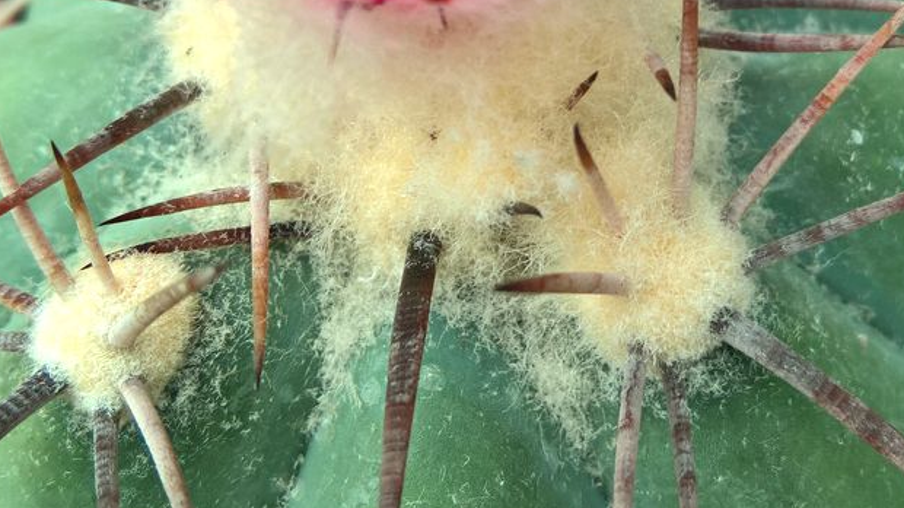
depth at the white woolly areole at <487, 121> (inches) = 6
